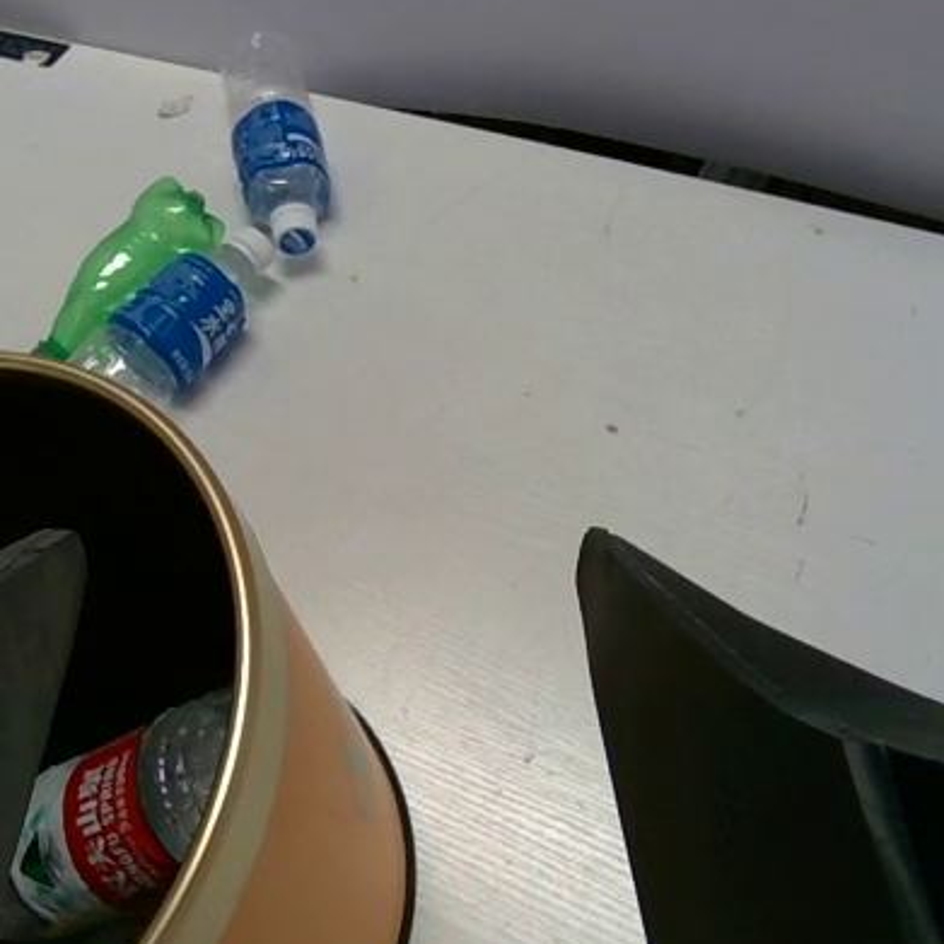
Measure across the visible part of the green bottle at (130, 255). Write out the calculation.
True span ≈ 12.1 cm
Endpoints: (59, 309), (204, 201)
Apparent span = sqrt((204 - 59)^2 + (309 - 201)^2) = 181 px
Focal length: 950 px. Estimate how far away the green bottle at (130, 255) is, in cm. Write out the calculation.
Depth = focal length * true span / apparent span = 950 * 12.1 / 181 = 63.5 cm
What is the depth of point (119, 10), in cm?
81.4
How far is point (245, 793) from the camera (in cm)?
21.3
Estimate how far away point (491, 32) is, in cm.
67.2
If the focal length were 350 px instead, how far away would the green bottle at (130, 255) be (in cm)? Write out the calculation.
Depth = focal length * true span / apparent span = 350 * 12.1 / 181 = 23.4 cm
